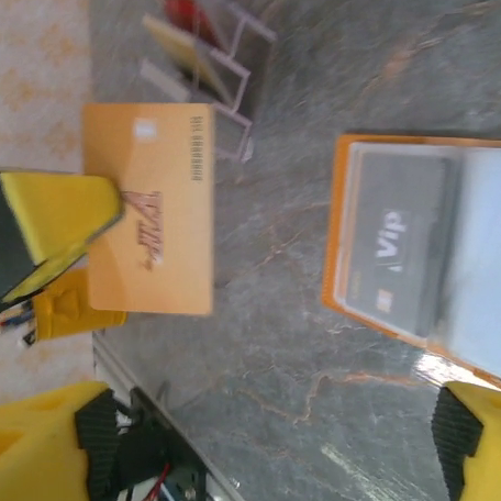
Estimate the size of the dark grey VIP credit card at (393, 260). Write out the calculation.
True size ≈ 9.2 cm
Endpoints: (386, 324), (406, 145)
Size in the image = sqrt((406 - 386)^2 + (324 - 145)^2) = 180 px
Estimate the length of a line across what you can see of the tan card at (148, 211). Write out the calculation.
True size ≈ 8.4 cm
Endpoints: (148, 104), (148, 311)
Size in the image = 311 - 104 = 207 px
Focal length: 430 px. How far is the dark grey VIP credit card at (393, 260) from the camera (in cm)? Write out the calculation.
Depth = focal length * true size / size in the image = 430 * 9.2 / 180 = 22.0 cm
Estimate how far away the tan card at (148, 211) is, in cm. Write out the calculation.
Depth = focal length * true size / size in the image = 430 * 8.4 / 207 = 17.4 cm
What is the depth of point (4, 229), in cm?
15.4
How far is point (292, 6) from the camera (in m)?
0.274
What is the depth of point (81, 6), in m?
0.662
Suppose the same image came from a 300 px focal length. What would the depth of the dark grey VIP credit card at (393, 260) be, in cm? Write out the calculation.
Depth = focal length * true size / size in the image = 300 * 9.2 / 180 = 15.3 cm
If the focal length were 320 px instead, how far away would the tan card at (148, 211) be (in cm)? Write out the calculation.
Depth = focal length * true size / size in the image = 320 * 8.4 / 207 = 13.0 cm
